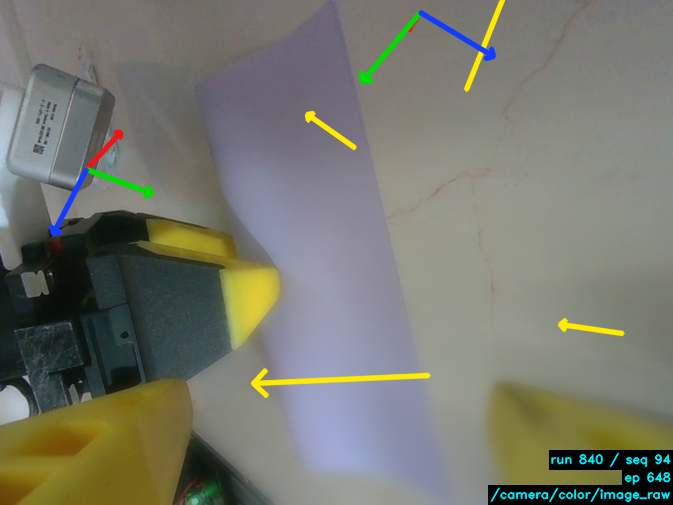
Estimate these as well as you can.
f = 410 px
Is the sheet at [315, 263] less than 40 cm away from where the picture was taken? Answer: Yes.
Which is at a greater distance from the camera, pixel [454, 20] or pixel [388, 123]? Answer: Pixel [388, 123].
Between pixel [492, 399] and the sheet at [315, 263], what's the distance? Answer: 11.1 cm.
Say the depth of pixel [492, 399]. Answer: 9.2 cm.
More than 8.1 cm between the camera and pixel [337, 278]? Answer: Yes.
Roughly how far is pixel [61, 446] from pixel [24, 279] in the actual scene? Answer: 10.0 cm.
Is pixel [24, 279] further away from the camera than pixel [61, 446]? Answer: Yes.
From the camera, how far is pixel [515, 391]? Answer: 8.3 cm.
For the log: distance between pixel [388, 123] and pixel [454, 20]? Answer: 3.6 cm.
